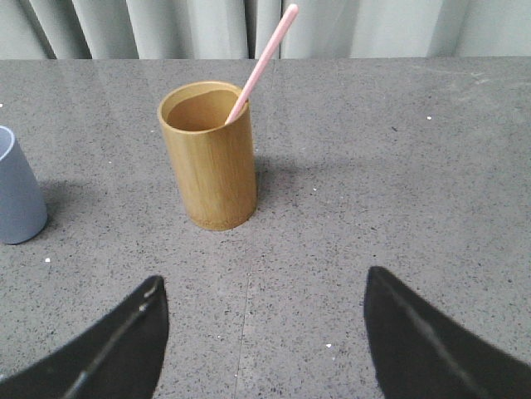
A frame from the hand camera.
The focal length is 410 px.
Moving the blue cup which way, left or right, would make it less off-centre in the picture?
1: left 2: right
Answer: 2
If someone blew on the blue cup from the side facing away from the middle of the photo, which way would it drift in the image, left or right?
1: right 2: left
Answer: 1
